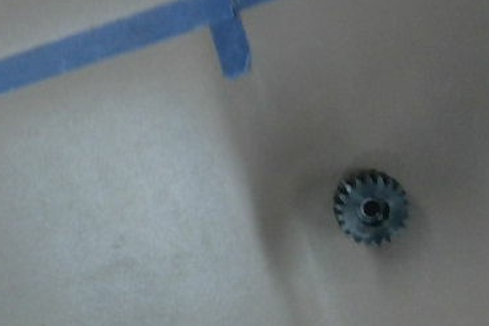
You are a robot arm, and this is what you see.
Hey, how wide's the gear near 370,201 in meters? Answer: Somewhere near 0.022 metres.
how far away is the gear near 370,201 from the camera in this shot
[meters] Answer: The depth is 0.189 metres.
